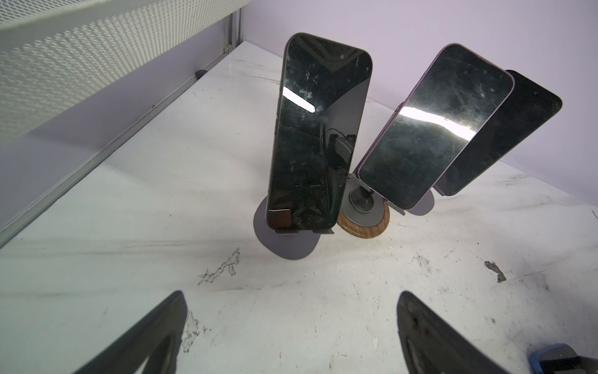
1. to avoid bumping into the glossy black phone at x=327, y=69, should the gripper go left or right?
Left
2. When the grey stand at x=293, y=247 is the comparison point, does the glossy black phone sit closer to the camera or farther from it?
Closer
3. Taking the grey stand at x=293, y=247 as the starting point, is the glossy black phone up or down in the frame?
Up
